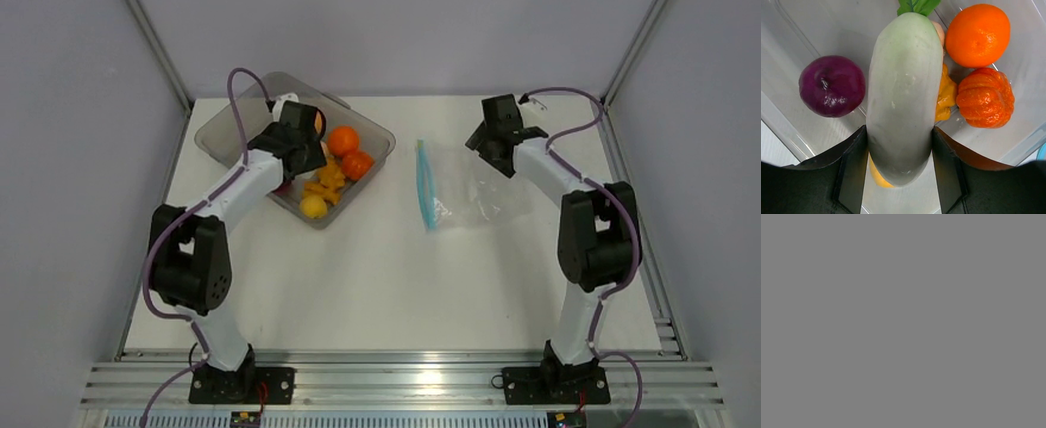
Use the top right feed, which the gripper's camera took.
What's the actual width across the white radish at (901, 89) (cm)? About 5 centimetres.
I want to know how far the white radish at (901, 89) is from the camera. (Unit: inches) About 4 inches.
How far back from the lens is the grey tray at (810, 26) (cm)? About 25 centimetres.
